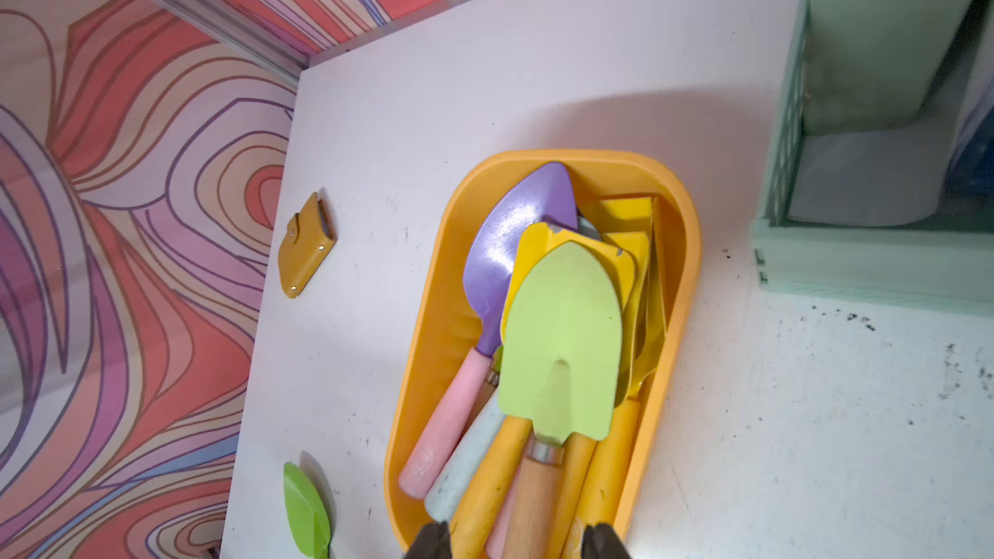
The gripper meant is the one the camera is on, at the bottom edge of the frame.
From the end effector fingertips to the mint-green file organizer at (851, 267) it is 14.6 centimetres.
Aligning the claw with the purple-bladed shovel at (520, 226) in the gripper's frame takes 0.3 centimetres left and 3.8 centimetres up.
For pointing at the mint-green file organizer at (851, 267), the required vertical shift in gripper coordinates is up.
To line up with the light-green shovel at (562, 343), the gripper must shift right.
